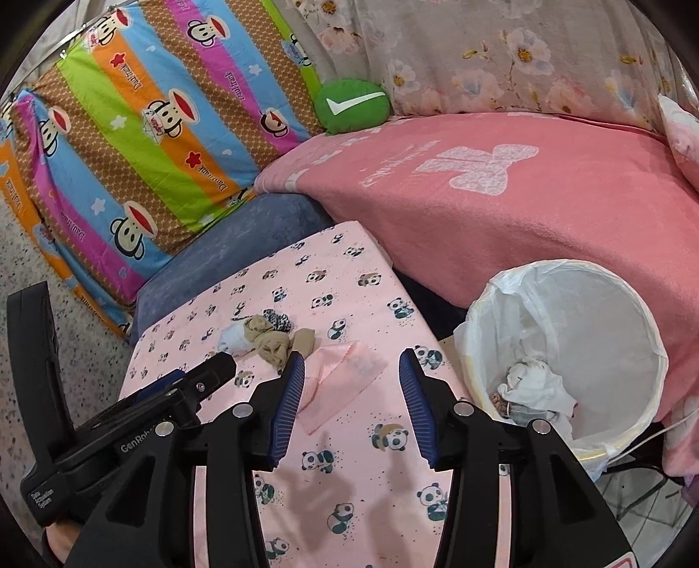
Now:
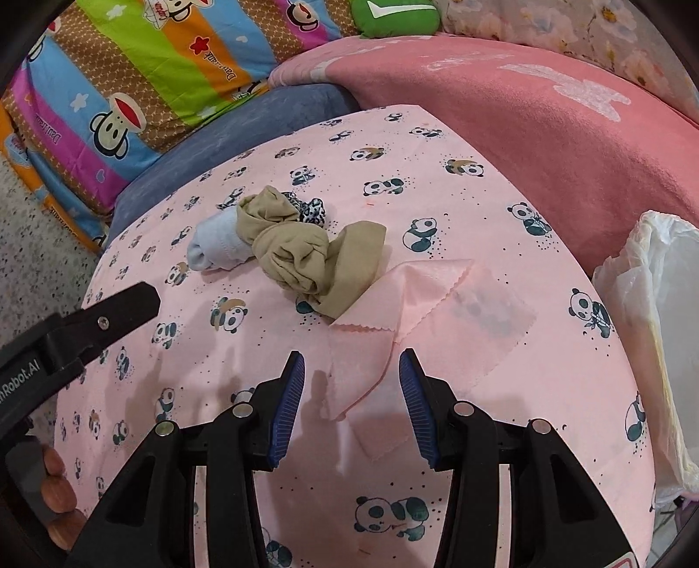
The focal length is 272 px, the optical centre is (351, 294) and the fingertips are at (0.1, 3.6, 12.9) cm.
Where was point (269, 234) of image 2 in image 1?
[260, 338]
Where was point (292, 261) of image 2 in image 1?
[270, 351]
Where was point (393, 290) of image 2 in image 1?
[317, 360]
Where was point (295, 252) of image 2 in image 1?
[271, 347]
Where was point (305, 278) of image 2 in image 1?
[277, 358]
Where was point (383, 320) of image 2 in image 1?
[312, 373]
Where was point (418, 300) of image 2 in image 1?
[330, 363]
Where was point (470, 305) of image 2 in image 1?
[354, 363]
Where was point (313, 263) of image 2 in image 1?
[280, 351]
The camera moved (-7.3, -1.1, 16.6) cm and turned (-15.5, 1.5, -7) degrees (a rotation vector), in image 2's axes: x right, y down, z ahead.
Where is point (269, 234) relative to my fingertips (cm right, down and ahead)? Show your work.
In image 1: (260, 338)
Lens distortion: too large to triangulate
Estimated depth: about 14.9 cm
Right of the camera: about -4.7 cm
Down from the camera: about -3.4 cm
From the fingertips = (right, down, depth) - fingertips = (-4.7, -3.4, 14.9) - (0.1, 3.6, 12.9) = (-4.8, -7.0, 2.0) cm
Would the fingertips close on that exact spot? no
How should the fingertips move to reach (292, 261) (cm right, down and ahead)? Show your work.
In image 1: (270, 351)
Lens distortion: too large to triangulate
Estimated depth: about 13.9 cm
Right of the camera = (x - centre x) * depth / focal length = (292 - 351) * 13.9 / 272 = -3.0 cm
Down from the camera = (y - centre y) * depth / focal length = (261 - 294) * 13.9 / 272 = -1.7 cm
From the fingertips = (right, down, depth) - fingertips = (-3.0, -1.7, 13.9) - (0.1, 3.6, 12.9) = (-3.1, -5.3, 1.0) cm
Would the fingertips close on that exact spot? no
